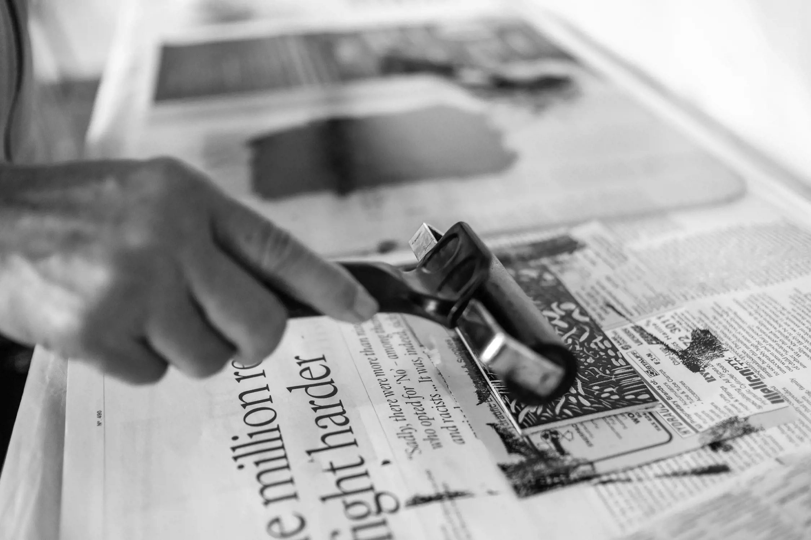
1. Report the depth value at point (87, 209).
Its depth is about 0.346 m.
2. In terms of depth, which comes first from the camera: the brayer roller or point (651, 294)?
The brayer roller, it seems.
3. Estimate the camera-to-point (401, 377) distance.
It's about 0.432 m away.
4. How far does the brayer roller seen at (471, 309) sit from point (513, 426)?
Straight line: 0.063 m.
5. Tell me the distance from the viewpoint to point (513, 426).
Point (513, 426) sits about 0.405 m away.
